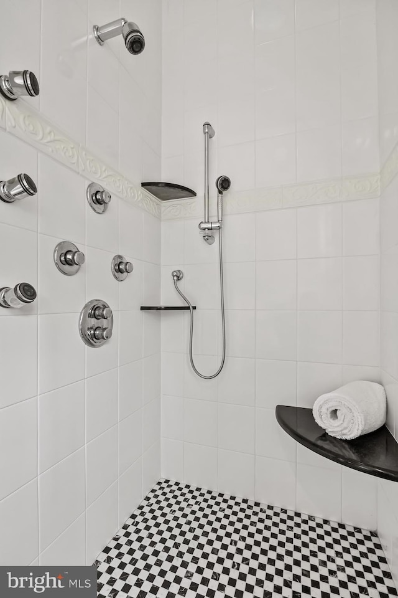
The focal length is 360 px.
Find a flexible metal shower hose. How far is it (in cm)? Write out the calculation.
Position in the image: (222, 314)
Endpoints: (203, 378), (219, 228)
Size in pixels = √((219 - 203)² + (378 - 228)²) = 151 px
True size ≈ 68.0 cm
Depth = focal length · true size / size in pixels = 360 · 68.0 / 151 = 162.1 cm
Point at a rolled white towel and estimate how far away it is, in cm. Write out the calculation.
Position in the image: (351, 410)
Endpoints: (315, 420), (385, 400)
Size in pixels = √((385 - 315)² + (420 - 400)²) = 73 px
True size ≈ 25.4 cm
Depth = focal length · true size / size in pixels = 360 · 25.4 / 73 = 125.3 cm
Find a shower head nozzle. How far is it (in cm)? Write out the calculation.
Position in the image: (124, 30)
Endpoints: (93, 27), (144, 41)
Size in pixels = √((144 - 93)² + (41 - 27)²) = 53 px
True size ≈ 16.9 cm
Depth = focal length · true size / size in pixels = 360 · 16.9 / 53 = 114.8 cm
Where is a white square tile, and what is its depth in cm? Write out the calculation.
Position in the image: (61, 497)
Endpoints: (41, 550), (81, 448)
Size in pixels = √((81 - 41)² + (550 - 448)²) = 110 px
True size ≈ 34.1 cm
Depth = focal length · true size / size in pixels = 360 · 34.1 / 110 = 111.6 cm
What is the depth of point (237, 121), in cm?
162.8
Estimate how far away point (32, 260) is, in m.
1.032
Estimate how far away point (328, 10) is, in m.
1.487
